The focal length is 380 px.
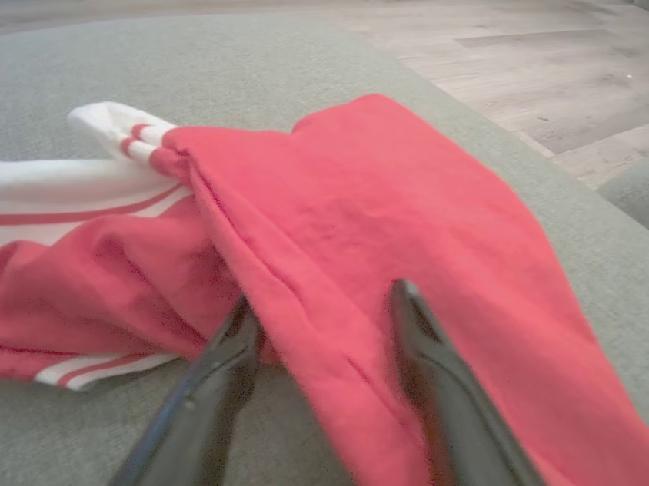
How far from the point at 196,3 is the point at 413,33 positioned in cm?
84.6

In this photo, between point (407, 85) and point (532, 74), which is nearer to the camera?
point (407, 85)

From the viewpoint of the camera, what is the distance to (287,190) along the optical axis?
0.366ft

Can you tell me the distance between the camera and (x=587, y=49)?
1.754 meters

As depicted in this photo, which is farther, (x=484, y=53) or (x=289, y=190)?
(x=484, y=53)

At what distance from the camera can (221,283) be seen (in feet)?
0.356

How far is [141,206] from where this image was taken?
127 millimetres

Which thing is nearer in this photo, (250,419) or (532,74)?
(250,419)

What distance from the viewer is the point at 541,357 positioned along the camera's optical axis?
0.098 m

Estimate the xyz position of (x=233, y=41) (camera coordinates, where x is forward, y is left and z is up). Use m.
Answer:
(0.340, 0.080, 0.177)

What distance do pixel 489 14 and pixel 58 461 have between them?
2.322 meters

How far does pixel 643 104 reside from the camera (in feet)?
4.600

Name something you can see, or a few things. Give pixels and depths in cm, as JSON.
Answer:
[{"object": "red garment", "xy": [369, 209], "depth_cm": 11.1}]

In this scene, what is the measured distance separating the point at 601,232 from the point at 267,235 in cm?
21.3

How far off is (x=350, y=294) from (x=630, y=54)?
2.467 metres

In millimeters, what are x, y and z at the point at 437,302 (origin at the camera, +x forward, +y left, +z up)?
(103, -31, -16)

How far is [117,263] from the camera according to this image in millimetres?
112

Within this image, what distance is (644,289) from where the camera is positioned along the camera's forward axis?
7.34 inches
